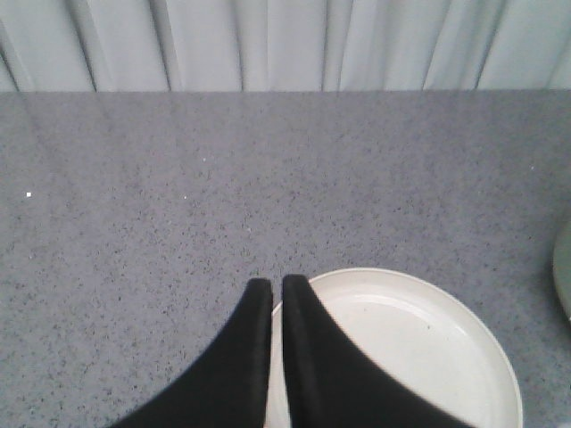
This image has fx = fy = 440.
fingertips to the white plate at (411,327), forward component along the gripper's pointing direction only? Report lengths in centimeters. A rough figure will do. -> 21
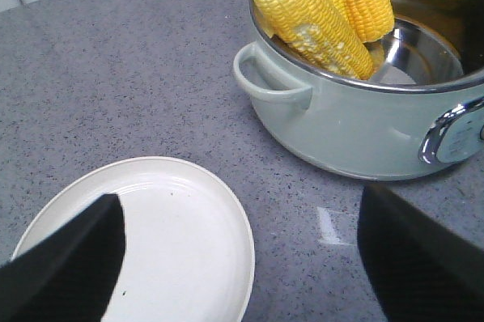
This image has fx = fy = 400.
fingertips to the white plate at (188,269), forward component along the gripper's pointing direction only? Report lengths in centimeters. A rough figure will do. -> 16
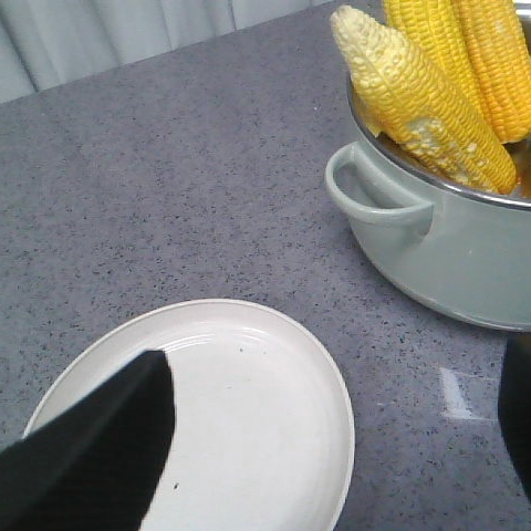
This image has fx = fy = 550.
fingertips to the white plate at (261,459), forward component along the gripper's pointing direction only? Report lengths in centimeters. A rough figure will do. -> 16
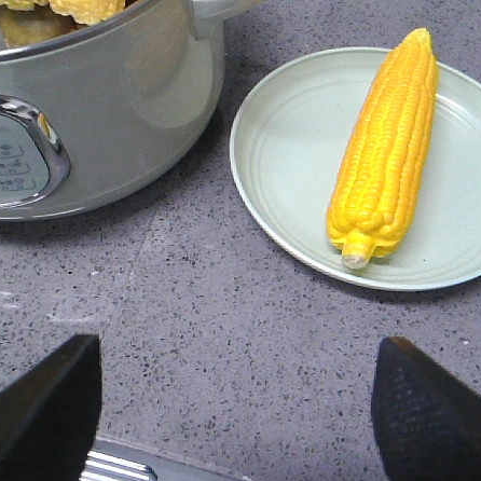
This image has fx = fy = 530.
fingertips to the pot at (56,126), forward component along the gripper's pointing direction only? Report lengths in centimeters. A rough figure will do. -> 16
